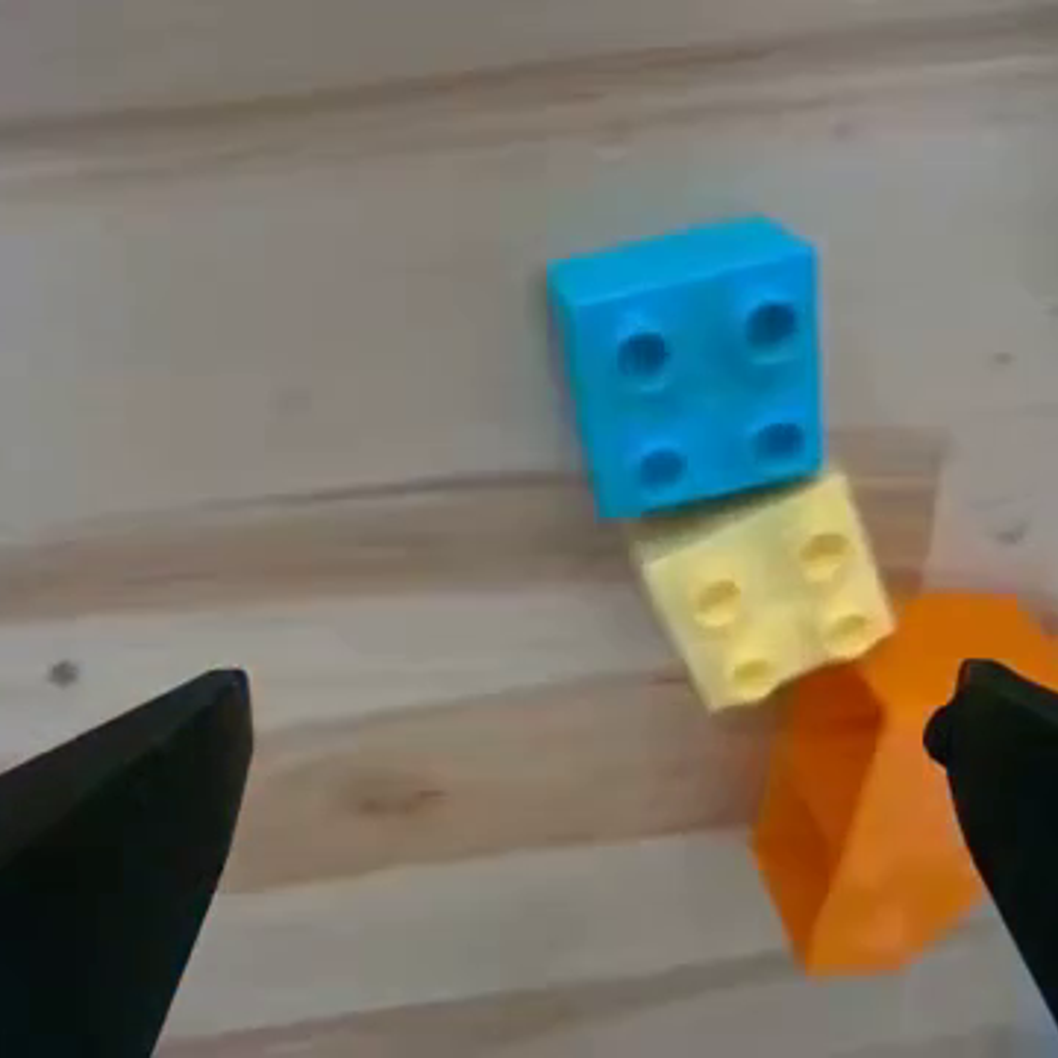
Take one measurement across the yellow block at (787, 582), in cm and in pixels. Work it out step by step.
Physical span ≈ 3.3 cm
Opposite edges: (664, 625), (872, 553)
Span in the image = √((872 - 664)² + (625 - 553)²) = 220 px
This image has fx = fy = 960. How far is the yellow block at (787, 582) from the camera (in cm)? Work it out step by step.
Distance = focal length × physical span / span in the image = 960 × 3.3 / 220 = 14.4 cm
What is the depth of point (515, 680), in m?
0.17
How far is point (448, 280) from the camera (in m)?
0.13
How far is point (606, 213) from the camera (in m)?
0.13
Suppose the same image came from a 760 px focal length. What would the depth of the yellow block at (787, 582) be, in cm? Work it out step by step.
Distance = focal length × physical span / span in the image = 760 × 3.3 / 220 = 11.4 cm
